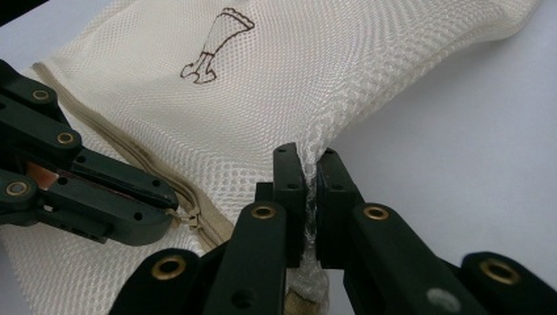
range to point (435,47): 11.9 cm.
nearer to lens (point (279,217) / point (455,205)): Point (279,217).
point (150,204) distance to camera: 11.3 cm.
